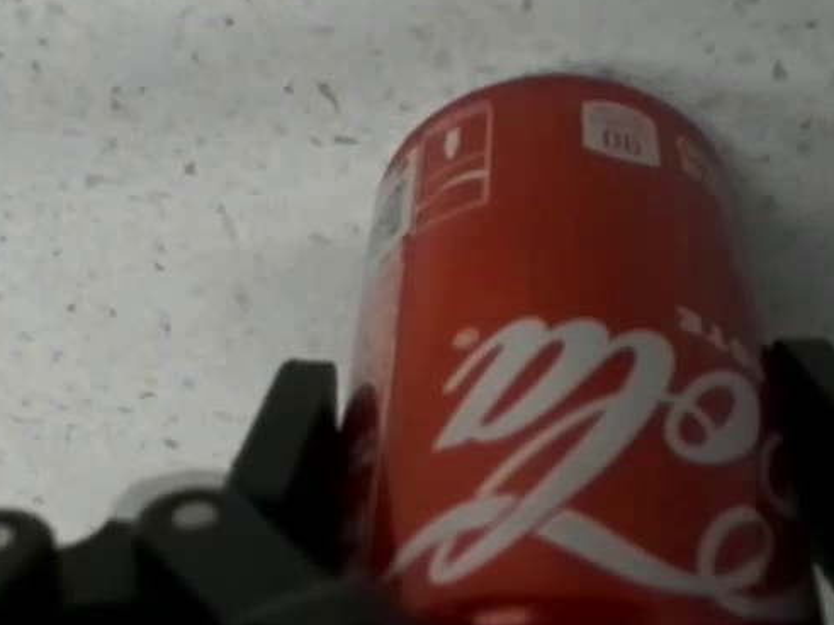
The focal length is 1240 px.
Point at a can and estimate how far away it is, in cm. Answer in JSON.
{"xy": [571, 332], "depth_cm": 14.4}
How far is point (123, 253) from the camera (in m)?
0.23
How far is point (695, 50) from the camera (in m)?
0.18
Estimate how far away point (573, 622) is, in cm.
12.1
